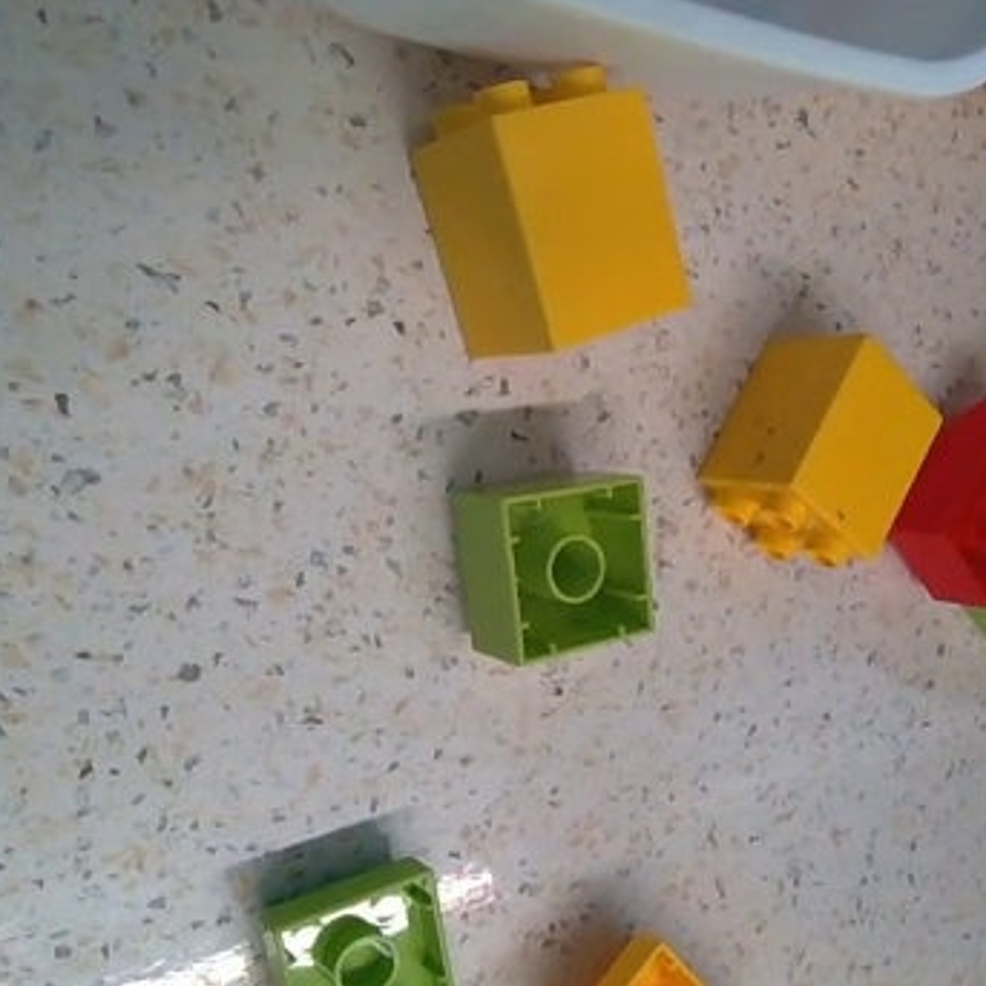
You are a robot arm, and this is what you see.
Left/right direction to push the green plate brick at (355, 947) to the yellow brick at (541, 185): right.
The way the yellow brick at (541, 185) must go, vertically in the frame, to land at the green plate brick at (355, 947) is down.
